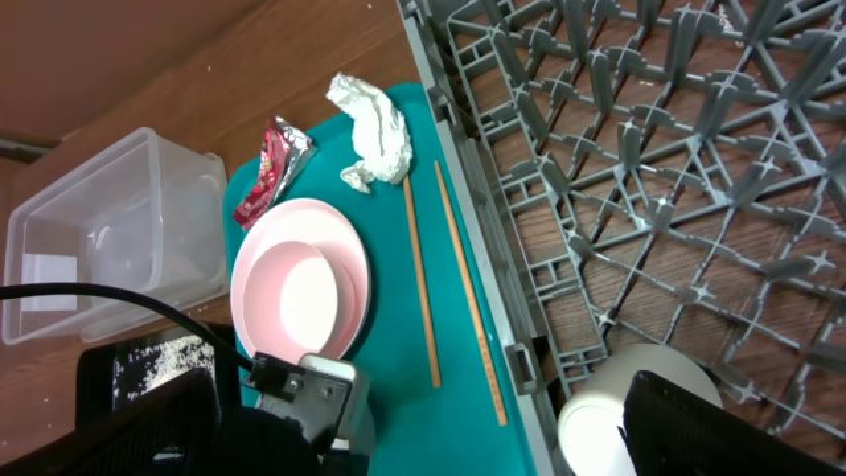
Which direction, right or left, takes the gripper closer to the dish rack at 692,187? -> right
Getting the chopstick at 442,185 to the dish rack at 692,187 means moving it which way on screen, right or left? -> right
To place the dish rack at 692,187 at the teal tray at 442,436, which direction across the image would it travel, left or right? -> left
